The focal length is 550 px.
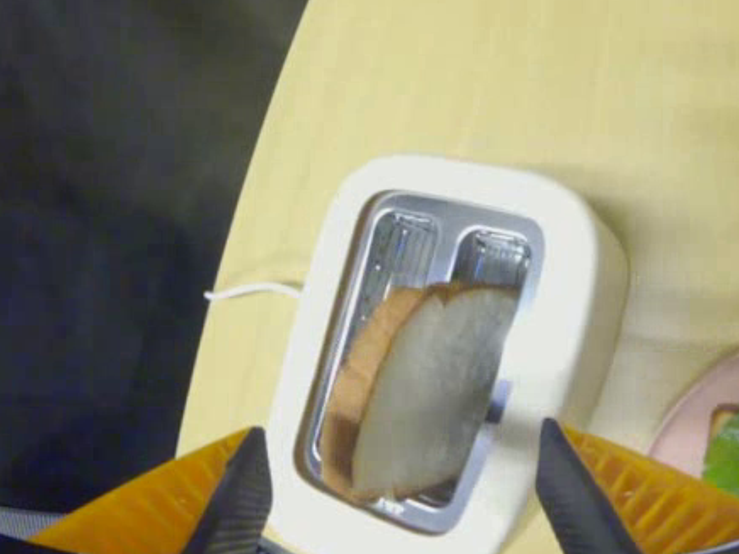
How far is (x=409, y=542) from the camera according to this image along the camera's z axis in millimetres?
208

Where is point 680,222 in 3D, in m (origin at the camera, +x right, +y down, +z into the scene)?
(0.198, -0.036, 0.315)

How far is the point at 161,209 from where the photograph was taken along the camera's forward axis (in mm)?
698

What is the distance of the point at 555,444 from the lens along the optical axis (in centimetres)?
13.7

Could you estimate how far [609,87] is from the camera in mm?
344

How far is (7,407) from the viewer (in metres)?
0.655

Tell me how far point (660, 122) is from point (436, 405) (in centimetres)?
27.6

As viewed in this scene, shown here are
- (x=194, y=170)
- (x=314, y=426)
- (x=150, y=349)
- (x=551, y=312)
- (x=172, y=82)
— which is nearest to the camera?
(x=551, y=312)

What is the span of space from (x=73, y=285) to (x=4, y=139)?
0.242 metres

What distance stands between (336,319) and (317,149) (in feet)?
0.913

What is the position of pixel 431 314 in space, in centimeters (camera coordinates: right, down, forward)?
(2.0, 1.4, 17.6)

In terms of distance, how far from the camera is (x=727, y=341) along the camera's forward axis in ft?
0.954

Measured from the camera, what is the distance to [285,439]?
24.2 centimetres

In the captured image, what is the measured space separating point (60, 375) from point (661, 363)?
743 millimetres

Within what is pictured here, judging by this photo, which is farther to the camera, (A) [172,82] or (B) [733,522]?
(A) [172,82]

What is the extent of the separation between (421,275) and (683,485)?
145mm

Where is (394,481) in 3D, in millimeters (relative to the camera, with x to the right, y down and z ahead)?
(8, 83, 184)

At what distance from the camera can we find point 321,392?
243 mm

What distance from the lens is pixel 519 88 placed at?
1.251 feet

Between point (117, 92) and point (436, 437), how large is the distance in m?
0.581

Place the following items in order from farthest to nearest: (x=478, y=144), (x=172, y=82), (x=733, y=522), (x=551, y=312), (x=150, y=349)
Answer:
(x=150, y=349) > (x=172, y=82) > (x=478, y=144) > (x=551, y=312) > (x=733, y=522)

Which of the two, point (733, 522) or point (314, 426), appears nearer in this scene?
point (733, 522)

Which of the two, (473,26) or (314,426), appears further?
(473,26)
